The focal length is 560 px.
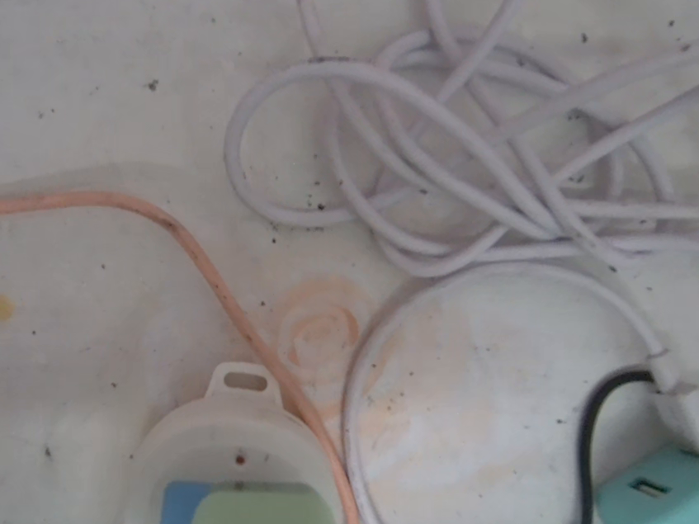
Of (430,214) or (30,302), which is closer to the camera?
(30,302)

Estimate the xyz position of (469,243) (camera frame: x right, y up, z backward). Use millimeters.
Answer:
(30, 4, -153)

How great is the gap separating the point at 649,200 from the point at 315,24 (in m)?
0.106

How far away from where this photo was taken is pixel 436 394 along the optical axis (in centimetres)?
16.1

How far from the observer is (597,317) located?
17.3 centimetres

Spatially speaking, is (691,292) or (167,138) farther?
(691,292)

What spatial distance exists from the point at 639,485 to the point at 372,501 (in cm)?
7.3

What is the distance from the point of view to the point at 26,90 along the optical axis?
142 mm

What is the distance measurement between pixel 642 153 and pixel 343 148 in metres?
0.085

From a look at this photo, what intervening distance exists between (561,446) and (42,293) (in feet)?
0.501

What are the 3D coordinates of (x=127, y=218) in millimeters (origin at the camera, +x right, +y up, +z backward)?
(-61, 11, -146)

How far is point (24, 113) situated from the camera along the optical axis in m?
0.141

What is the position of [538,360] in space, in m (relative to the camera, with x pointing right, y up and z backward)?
(0.053, -0.028, -0.168)

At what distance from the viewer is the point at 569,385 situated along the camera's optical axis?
0.170 metres

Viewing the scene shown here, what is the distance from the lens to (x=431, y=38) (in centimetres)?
16.5

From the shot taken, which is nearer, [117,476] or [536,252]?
[117,476]

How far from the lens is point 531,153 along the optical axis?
15.8 cm

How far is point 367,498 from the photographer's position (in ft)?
0.505

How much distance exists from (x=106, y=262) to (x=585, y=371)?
14.0cm

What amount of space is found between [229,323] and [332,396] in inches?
1.37

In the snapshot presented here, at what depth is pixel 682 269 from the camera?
0.588ft
